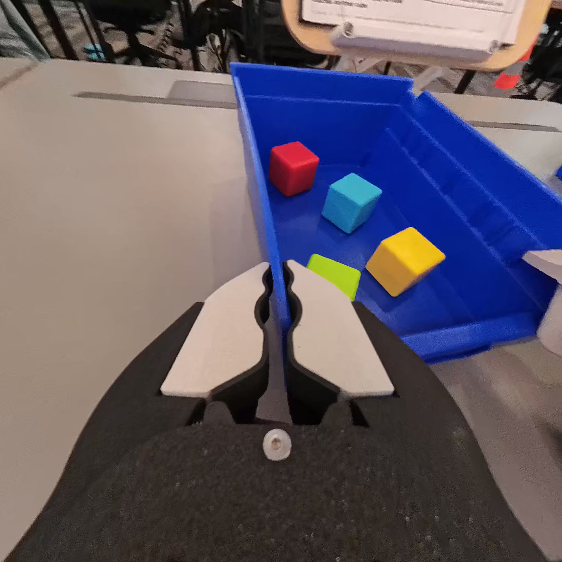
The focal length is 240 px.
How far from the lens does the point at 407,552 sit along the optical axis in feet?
0.12

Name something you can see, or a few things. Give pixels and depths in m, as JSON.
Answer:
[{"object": "blue bin", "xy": [456, 188], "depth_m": 0.232}, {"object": "wooden board", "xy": [364, 53], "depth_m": 0.300}]

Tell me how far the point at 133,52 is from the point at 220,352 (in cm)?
320.5

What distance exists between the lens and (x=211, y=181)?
1.018 ft

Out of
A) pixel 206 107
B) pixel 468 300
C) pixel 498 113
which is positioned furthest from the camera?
pixel 498 113

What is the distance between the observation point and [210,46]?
1702 millimetres

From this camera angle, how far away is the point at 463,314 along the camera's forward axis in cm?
22.2

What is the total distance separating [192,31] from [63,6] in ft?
9.82

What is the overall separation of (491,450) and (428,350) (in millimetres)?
99

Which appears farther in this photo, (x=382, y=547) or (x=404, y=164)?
(x=404, y=164)

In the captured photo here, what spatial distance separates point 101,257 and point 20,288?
0.06 metres

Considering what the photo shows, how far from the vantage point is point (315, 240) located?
25.9 centimetres

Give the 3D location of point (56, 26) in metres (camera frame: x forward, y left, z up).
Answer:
(1.806, 1.716, 1.951)

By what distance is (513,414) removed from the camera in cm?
17.9

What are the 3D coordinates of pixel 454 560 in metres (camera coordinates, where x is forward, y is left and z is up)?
(0.036, -0.027, -0.043)

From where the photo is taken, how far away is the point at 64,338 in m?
0.18

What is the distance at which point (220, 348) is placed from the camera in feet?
0.25

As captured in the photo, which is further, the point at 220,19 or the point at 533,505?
the point at 220,19
